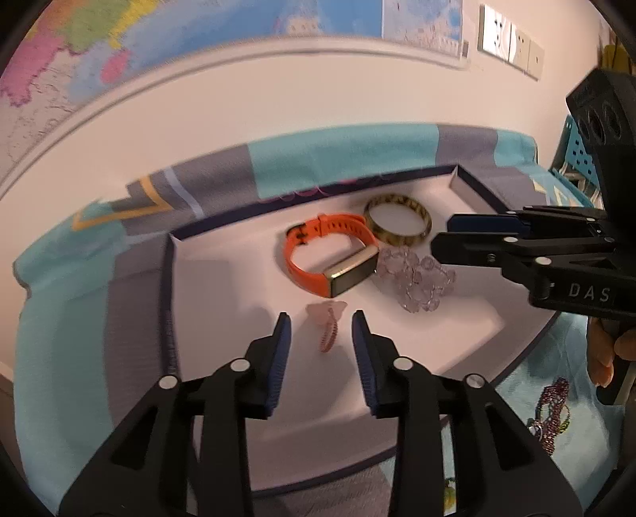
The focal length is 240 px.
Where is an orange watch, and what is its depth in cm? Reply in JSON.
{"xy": [349, 271], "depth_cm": 15.1}
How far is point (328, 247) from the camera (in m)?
0.191
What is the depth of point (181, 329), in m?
0.146
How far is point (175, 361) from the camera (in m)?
0.112
